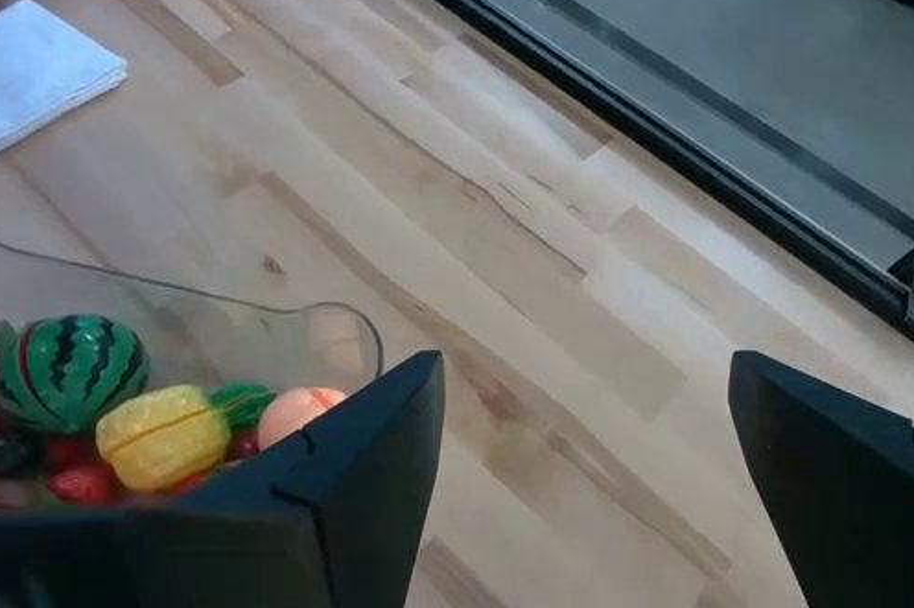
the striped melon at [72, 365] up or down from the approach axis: down
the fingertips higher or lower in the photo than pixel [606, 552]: higher
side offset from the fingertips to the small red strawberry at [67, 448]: 9.8 inches left
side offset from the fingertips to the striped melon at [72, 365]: 9.4 inches left
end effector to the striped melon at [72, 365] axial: 6.2 inches
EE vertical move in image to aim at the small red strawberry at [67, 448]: down
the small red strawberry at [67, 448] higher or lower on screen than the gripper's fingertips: lower
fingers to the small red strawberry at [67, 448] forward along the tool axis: 6.0 inches
